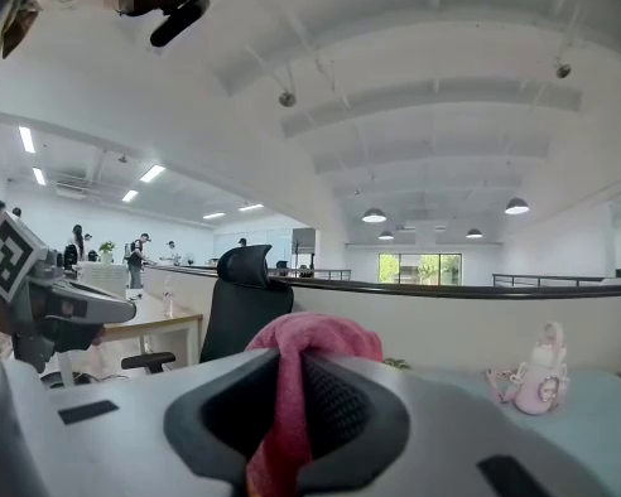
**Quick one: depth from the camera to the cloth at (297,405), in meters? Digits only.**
0.085

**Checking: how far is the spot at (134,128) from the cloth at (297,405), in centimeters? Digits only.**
256.3

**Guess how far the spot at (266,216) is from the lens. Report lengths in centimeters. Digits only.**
591.4

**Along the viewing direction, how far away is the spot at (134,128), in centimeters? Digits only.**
131.0

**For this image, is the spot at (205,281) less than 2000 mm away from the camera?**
Yes.

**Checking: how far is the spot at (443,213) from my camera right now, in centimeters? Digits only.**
508.2

